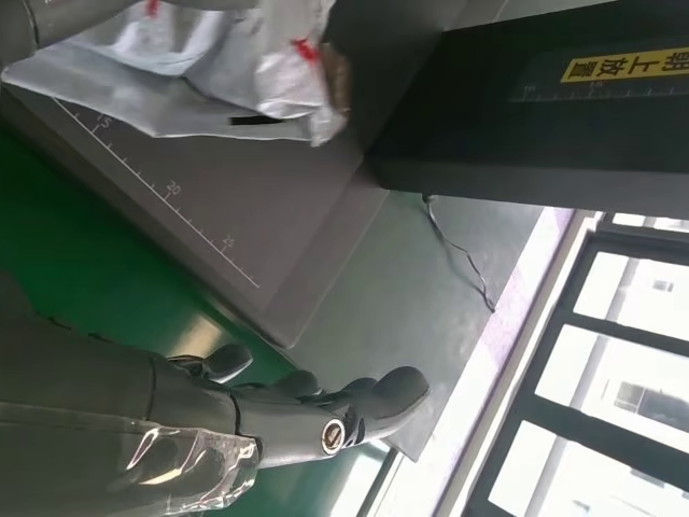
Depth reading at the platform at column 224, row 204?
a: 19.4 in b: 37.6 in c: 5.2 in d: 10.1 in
d

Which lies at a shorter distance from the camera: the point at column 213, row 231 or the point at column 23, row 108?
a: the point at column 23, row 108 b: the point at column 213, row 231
a

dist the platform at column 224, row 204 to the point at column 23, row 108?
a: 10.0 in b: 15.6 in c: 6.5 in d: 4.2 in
d

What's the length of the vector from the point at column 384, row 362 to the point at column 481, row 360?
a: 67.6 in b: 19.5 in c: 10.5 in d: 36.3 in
d

